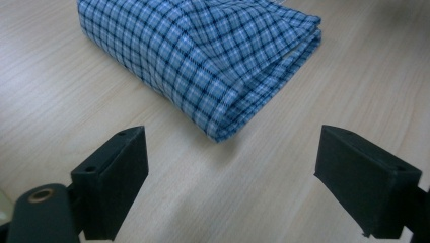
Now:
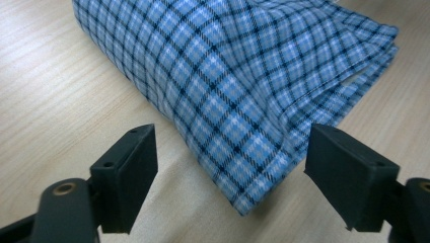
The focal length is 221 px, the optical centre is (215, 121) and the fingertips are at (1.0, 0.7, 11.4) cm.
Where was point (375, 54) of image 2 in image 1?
[303, 35]
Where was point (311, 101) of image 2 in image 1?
[261, 71]
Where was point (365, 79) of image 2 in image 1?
[299, 53]
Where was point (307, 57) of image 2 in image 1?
[253, 39]
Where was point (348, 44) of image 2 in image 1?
[283, 29]
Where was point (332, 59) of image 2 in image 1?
[272, 40]
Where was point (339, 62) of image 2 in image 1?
[278, 42]
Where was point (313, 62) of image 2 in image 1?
[259, 42]
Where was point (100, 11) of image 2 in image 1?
[103, 19]
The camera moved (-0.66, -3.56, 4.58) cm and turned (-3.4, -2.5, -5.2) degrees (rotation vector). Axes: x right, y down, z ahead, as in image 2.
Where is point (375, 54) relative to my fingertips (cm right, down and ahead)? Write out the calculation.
Same point in image 1: (303, 35)
Lens distortion: small
With the camera's turn undone = (303, 35) rotated by (3.4, 2.5, 5.2) degrees = (325, 27)
Shift in x = 325 - 375 = -50 px
Pixels from centre = 325 - 215 = 110 px
Depth = (focal length · move right - pixels from centre · move ahead) / shift = (221 · (-0.66) - 110 · 4.58) / (-50) = (-145.86 - 503.8) / (-50) = -649.66 / (-50) = 13.0 cm
Right of the camera ≈ 9.6 cm
Down from the camera ≈ -4.0 cm
Offset = (right, down, depth) - fingertips = (9.6, -4.0, 13.0) - (1.0, 0.7, 11.4) = (8.6, -4.7, 1.6) cm
Between the fingers? no
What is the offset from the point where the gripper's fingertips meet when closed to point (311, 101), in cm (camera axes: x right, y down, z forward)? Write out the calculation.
Same point in image 1: (261, 71)
Lens distortion: small
With the camera's turn undone = (261, 71) rotated by (3.4, 2.5, 5.2) degrees = (277, 61)
Shift in y = 61 - 101 = -40 px
Pixels from centre = 61 - 121 = -60 px
Depth = (focal length · move down - pixels from centre · move ahead) / shift = (221 · (-3.56) - (-60) · 4.58) / (-40) = (-786.76 - (-274.8)) / (-40) = -511.96 / (-40) = 12.8 cm
Right of the camera = (x - centre x) · depth / focal length = (311 - 215) · 12.8 / 221 = 5.6 cm
Down from the camera = (y - centre y) · depth / focal length = (101 - 121) · 12.8 / 221 = -1.2 cm
Offset = (right, down, depth) - fingertips = (5.6, -1.2, 12.8) - (1.0, 0.7, 11.4) = (4.6, -1.9, 1.4) cm
Between the fingers? no
